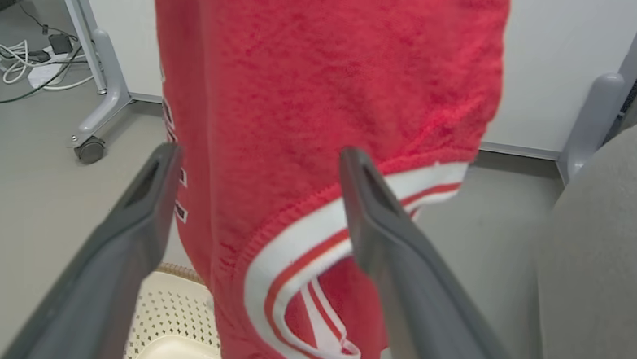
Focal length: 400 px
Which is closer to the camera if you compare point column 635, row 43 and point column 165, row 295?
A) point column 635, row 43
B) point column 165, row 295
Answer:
B) point column 165, row 295
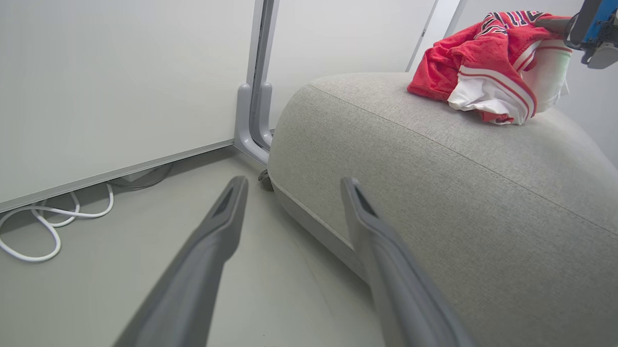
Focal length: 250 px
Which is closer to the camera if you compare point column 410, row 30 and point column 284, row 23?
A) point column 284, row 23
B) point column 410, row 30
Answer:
A) point column 284, row 23
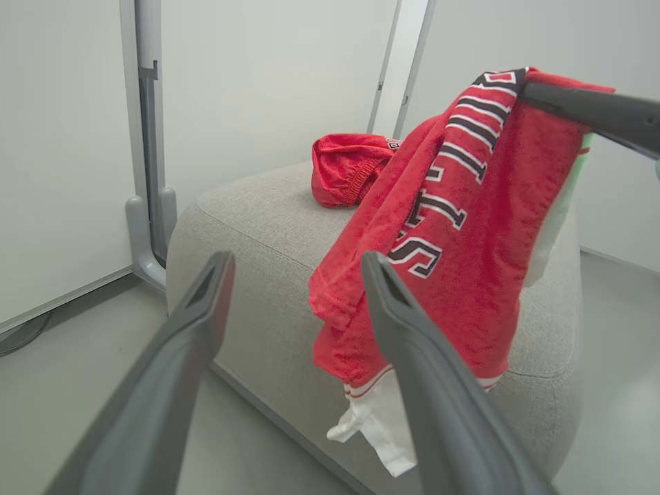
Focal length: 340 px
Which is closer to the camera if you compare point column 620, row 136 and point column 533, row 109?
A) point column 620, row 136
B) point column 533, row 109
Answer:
A) point column 620, row 136
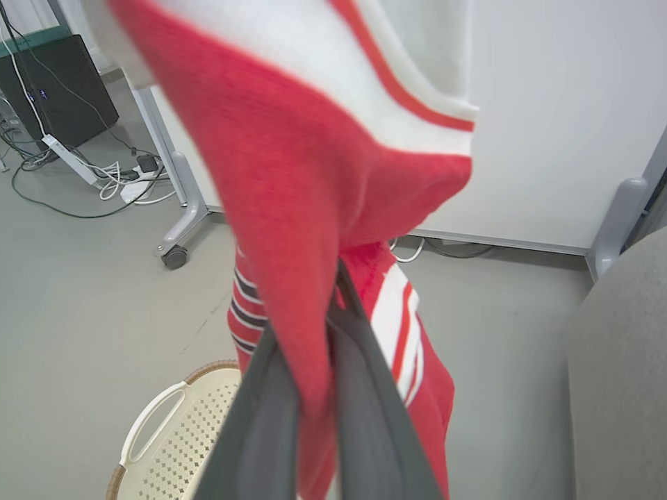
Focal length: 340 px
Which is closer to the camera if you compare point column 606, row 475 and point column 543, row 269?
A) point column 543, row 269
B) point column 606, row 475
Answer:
B) point column 606, row 475
